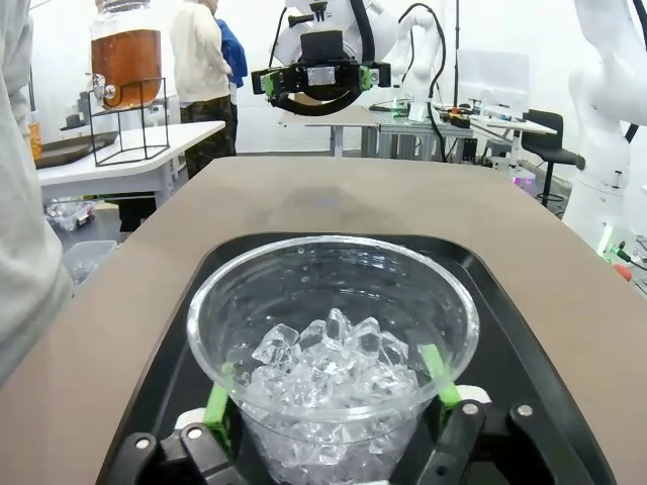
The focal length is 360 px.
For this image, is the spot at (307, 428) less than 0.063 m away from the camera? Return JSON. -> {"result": false}
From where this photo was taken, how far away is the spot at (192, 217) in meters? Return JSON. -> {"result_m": 0.438}
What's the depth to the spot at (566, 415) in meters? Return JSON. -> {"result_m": 0.180}
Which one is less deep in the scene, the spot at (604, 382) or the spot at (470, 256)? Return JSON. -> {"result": "spot at (604, 382)"}
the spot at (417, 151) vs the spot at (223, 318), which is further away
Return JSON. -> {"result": "spot at (417, 151)"}
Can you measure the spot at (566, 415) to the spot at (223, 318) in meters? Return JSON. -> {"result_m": 0.207}
